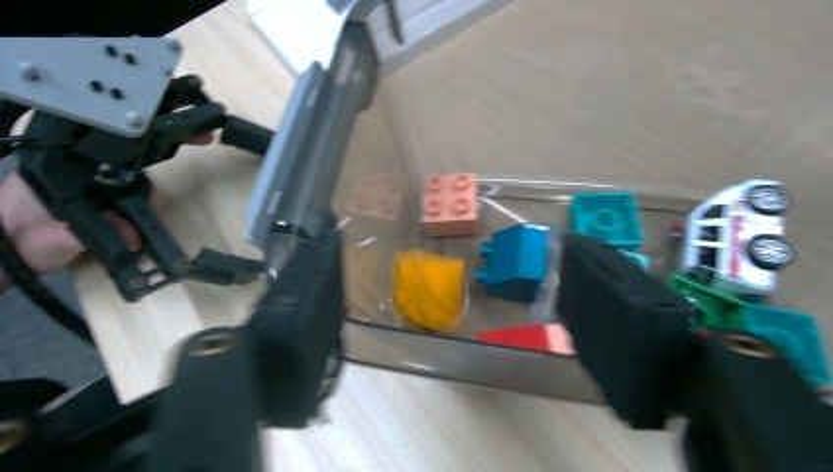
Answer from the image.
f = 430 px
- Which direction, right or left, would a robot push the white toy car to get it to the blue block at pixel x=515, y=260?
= left
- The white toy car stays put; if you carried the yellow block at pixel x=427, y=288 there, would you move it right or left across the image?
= right
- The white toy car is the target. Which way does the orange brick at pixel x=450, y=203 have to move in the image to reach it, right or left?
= right
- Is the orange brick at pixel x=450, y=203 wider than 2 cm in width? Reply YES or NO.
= YES.
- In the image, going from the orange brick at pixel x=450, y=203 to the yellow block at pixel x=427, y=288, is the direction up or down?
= down
